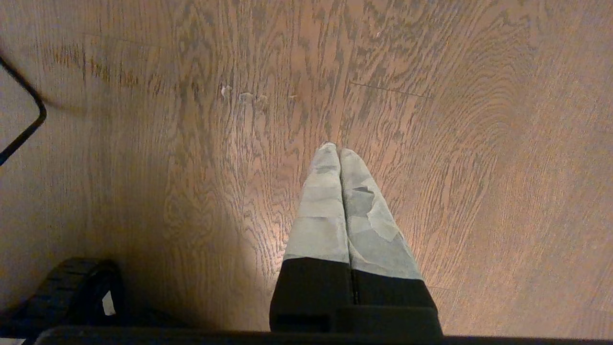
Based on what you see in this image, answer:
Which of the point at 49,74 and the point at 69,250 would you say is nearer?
the point at 49,74

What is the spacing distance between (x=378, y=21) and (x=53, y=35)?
0.478 metres

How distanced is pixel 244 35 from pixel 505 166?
1.551 feet

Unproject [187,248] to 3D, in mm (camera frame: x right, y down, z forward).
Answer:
(-217, 133, 553)

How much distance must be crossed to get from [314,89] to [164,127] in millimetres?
246

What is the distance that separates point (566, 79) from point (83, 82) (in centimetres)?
75.0

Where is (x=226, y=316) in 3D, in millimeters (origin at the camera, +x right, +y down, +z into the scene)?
(-159, 274, 596)

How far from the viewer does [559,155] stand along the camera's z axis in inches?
20.32

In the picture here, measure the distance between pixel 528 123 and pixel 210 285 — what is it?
0.620m

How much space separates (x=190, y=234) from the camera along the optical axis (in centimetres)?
54.4

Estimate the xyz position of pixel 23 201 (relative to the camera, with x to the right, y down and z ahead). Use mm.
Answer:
(-488, 45, 523)

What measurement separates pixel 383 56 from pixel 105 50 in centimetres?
41.7

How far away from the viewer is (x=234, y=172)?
512 millimetres

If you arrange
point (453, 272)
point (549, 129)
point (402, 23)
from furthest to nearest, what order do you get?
point (453, 272)
point (549, 129)
point (402, 23)

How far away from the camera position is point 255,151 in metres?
0.503

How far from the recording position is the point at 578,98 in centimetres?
48.9

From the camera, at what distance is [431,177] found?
1.713ft

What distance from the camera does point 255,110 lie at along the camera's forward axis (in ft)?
1.590

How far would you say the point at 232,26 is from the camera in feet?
1.473

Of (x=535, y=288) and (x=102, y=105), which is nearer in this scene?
(x=102, y=105)

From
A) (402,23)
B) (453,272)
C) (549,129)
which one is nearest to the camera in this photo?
(402,23)

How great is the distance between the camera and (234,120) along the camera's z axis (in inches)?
19.22
